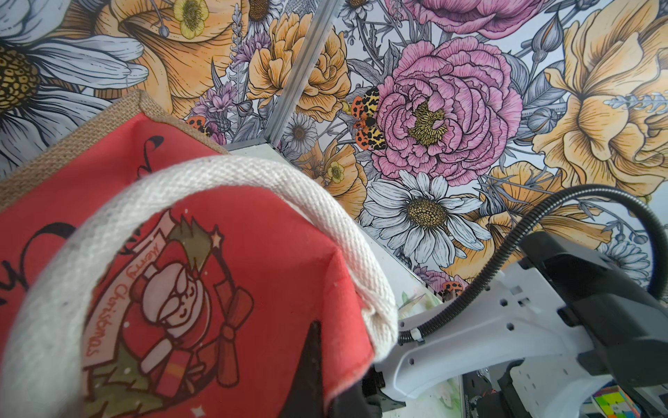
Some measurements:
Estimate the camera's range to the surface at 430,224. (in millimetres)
688
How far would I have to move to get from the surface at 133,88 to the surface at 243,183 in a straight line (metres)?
0.415
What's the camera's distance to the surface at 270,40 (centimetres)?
53.3
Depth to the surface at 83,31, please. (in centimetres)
28.0
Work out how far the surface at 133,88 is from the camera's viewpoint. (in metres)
0.364
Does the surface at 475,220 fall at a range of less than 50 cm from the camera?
no
